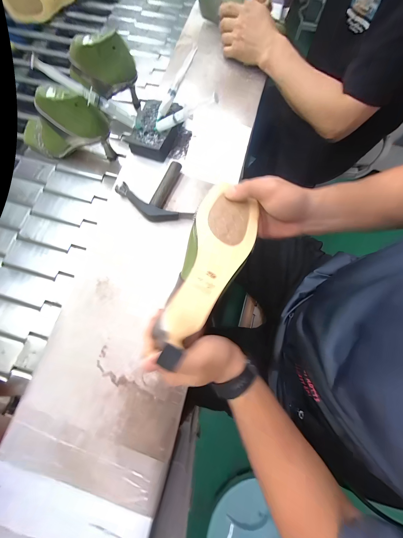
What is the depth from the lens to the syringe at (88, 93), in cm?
34.9
